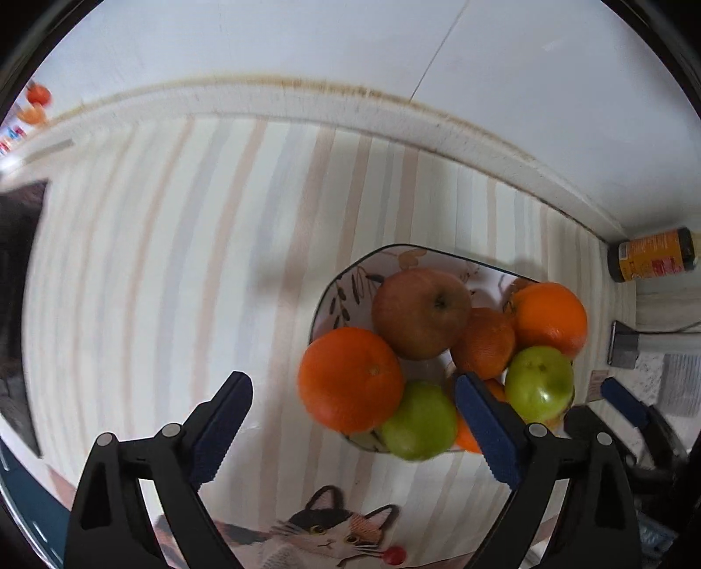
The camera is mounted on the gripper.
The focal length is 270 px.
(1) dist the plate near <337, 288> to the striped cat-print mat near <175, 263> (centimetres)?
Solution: Approximately 13.8 cm.
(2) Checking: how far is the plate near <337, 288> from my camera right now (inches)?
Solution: 7.2 in or so.
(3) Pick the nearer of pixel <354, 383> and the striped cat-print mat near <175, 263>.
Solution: That's pixel <354, 383>.
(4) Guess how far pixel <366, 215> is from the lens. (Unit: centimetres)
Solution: Somewhere near 21.7 cm.
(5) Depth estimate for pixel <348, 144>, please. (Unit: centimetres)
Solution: The camera is 21.8 cm from pixel <348, 144>.
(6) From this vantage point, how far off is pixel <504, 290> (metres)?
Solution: 0.214 m or so.
